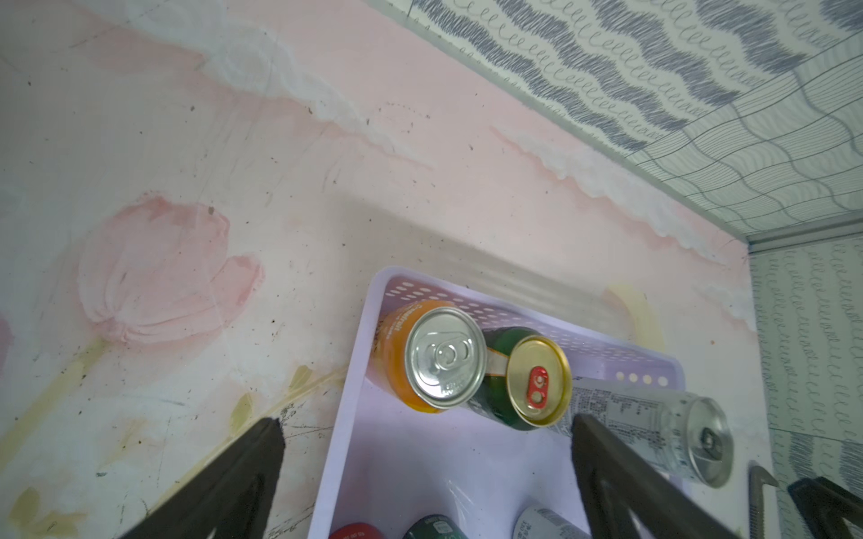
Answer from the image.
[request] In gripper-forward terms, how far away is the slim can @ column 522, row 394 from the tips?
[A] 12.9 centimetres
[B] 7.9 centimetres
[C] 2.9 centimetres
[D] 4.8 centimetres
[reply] [B] 7.9 centimetres
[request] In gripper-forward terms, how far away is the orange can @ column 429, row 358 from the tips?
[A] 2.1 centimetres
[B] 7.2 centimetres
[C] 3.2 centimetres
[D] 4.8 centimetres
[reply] [B] 7.2 centimetres
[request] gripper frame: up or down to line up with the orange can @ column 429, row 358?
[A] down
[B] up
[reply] [A] down
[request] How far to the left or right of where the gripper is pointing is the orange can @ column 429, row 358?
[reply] 0.2 centimetres right
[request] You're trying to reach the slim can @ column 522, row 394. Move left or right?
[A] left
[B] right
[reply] [B] right
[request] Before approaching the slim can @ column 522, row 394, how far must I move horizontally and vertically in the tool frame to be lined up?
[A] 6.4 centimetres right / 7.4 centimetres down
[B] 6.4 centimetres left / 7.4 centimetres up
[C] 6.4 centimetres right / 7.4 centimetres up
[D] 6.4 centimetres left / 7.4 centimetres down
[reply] [A] 6.4 centimetres right / 7.4 centimetres down
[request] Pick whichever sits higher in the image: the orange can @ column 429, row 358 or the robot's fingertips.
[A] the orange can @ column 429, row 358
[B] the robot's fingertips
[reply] [A] the orange can @ column 429, row 358
